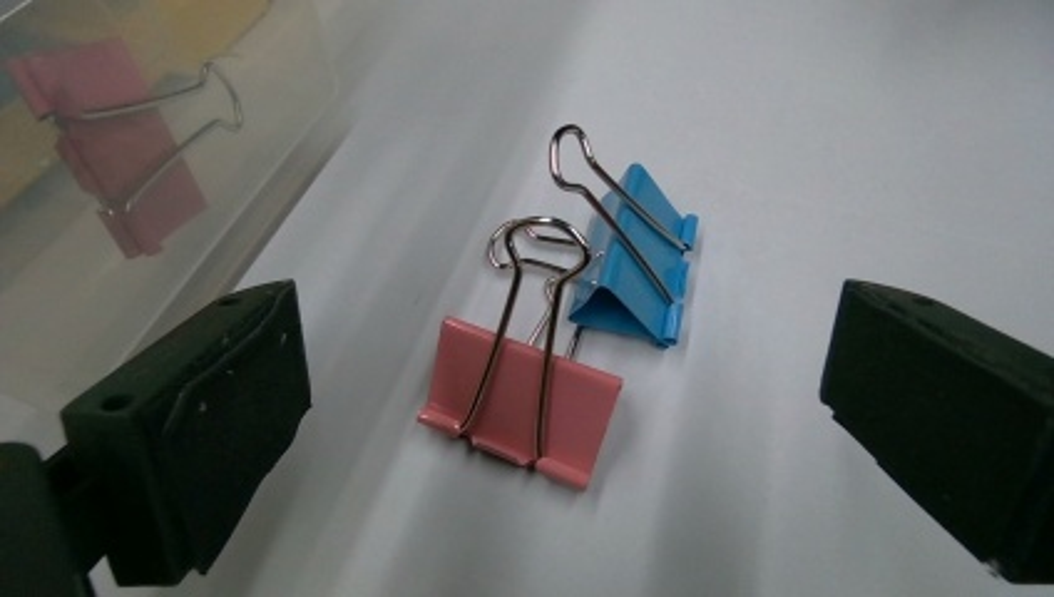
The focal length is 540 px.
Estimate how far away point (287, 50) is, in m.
0.14
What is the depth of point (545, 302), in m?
0.15
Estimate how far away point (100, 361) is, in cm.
11.5
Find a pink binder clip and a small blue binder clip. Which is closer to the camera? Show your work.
Pink binder clip: pixel (83, 85), depth ≈ 9.5 cm
Small blue binder clip: pixel (627, 304), depth ≈ 12.8 cm
Compare the depths: 9.5 < 12.8
Closer: pink binder clip
